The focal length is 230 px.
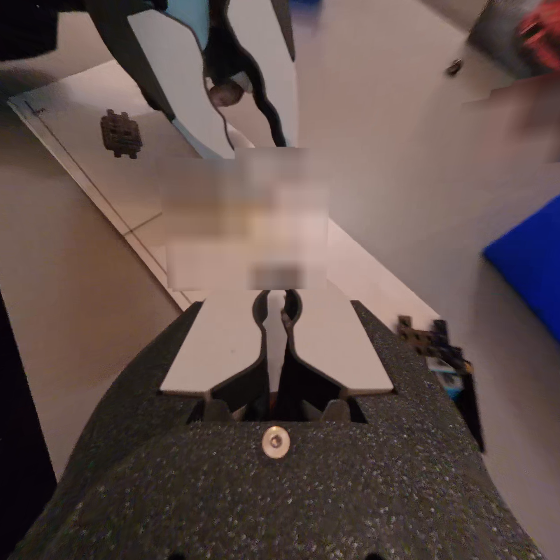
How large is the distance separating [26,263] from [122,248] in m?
0.060

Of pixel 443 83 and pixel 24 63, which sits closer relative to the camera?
pixel 24 63

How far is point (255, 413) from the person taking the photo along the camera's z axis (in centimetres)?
13.4

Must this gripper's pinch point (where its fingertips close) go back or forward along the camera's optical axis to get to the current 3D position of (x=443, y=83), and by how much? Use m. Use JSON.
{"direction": "forward", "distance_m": 0.126}

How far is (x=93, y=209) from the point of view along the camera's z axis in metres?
0.176

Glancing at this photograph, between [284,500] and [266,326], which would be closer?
[284,500]

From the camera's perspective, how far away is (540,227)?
0.147 m

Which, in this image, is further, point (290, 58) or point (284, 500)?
point (290, 58)

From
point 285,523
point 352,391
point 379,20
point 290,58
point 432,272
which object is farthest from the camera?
point 379,20

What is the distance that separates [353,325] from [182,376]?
0.058 meters

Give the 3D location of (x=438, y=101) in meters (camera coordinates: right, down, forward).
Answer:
(0.174, -0.196, 0.258)

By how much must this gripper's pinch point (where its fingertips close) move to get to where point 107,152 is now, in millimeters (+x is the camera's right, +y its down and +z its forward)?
(-142, -96, 51)

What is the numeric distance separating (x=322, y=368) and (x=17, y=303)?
0.195m

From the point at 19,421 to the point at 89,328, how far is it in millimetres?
59

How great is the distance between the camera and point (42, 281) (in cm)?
15.4

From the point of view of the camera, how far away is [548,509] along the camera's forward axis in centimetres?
13.0

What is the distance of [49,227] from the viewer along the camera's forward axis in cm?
16.8

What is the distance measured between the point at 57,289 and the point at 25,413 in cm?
7.3

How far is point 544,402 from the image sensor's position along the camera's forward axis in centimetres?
15.1

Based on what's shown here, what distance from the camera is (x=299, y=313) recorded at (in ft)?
0.295

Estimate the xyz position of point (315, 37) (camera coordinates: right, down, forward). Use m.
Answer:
(0.043, -0.292, 0.283)

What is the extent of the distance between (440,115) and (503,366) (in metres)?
0.251

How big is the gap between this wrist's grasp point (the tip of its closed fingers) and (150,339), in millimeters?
93

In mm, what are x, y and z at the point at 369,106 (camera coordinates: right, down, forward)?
(94, -181, 245)

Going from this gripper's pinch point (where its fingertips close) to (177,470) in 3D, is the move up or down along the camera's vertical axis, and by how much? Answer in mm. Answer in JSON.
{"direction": "down", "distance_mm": 47}

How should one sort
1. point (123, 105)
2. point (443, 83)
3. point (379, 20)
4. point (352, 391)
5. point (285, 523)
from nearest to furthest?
point (285, 523) → point (352, 391) → point (123, 105) → point (443, 83) → point (379, 20)

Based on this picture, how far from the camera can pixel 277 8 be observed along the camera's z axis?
4.98 inches
